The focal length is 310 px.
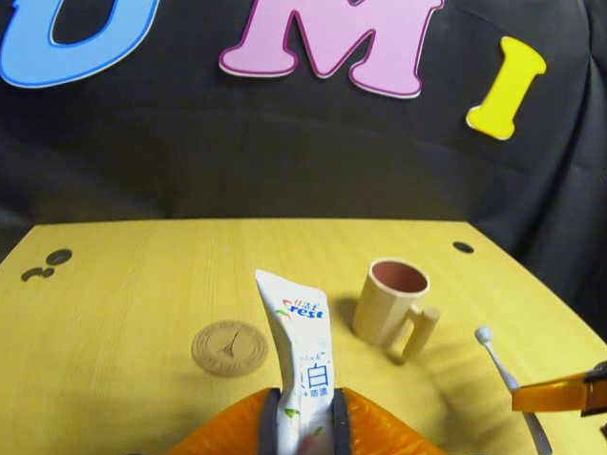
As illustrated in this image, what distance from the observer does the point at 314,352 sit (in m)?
0.13

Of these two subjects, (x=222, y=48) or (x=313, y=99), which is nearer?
(x=222, y=48)

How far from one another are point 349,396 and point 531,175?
2.795 feet

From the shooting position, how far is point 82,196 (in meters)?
0.47

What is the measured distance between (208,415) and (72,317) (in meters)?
0.24

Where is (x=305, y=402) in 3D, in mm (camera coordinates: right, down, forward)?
(1, 83, 110)

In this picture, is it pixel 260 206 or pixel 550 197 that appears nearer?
pixel 260 206

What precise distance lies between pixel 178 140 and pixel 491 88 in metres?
0.62

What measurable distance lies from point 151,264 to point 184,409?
27.0 cm

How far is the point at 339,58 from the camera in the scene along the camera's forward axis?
42.4cm

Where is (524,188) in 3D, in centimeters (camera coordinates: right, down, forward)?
(60.5, -14.3, 67.9)

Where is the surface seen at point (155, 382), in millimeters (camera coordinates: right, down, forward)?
(-161, 181, 258)

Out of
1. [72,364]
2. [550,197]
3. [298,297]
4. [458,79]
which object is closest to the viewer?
[298,297]

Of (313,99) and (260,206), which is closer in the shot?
(313,99)

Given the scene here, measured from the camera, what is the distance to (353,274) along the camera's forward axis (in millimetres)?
482

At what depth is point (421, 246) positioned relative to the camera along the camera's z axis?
1.942ft

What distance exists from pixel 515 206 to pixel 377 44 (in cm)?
61.6

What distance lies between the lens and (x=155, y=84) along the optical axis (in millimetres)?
381

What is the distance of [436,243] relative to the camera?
615 mm

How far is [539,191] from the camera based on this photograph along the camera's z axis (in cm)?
69.2

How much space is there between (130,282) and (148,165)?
0.23 metres

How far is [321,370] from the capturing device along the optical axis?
0.12 metres

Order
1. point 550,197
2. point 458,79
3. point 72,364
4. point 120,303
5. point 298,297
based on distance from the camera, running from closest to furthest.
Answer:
point 298,297, point 72,364, point 120,303, point 458,79, point 550,197
